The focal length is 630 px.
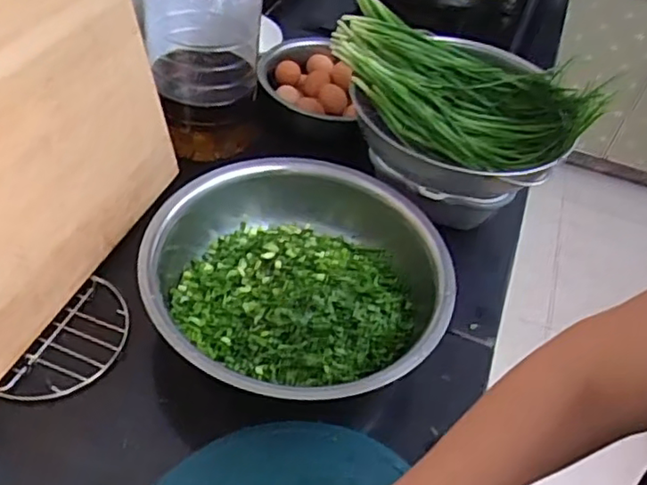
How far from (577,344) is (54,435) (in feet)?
1.681

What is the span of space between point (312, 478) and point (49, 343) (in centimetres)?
32.5

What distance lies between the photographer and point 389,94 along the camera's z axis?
2.808 feet

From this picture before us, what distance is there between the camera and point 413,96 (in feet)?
2.850

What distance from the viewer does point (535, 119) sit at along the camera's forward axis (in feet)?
2.946

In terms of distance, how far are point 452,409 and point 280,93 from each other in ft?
1.777

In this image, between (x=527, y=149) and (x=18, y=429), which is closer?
(x=18, y=429)

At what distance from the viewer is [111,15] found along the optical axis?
0.709 meters

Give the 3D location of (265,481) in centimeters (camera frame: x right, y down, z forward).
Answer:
(-5.7, 23.5, 61.9)

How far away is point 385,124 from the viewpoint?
858 millimetres

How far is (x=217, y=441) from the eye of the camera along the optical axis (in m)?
0.652

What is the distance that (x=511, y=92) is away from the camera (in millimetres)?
921

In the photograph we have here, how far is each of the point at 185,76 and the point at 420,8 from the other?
1.816 ft

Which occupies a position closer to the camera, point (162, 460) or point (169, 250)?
point (162, 460)

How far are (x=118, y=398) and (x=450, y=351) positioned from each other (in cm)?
38.4

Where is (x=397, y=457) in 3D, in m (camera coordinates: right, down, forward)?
(0.076, 0.221, 0.649)

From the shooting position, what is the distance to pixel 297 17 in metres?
1.304

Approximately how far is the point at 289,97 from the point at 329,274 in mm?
381

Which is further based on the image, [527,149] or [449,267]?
[527,149]

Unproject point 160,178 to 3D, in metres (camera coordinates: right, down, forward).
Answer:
(-0.226, -0.089, 0.871)

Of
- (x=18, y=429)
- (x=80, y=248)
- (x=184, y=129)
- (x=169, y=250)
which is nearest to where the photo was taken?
(x=18, y=429)

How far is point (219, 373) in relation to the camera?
595 millimetres

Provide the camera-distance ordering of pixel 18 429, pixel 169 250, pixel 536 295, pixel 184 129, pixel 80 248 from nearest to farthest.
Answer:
pixel 18 429, pixel 80 248, pixel 169 250, pixel 184 129, pixel 536 295
